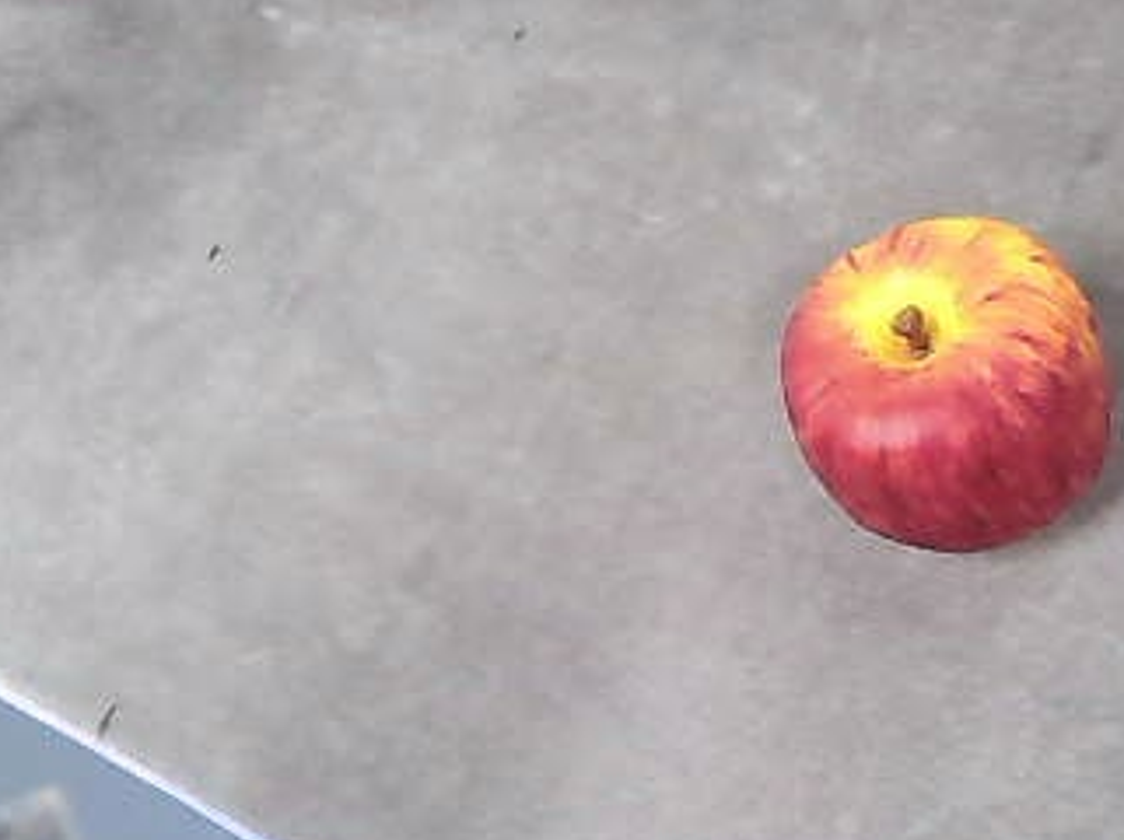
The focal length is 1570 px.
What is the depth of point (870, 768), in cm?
37.2
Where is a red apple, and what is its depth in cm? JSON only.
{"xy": [947, 383], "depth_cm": 33.1}
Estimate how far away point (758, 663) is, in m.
0.39
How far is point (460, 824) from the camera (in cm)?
40.6
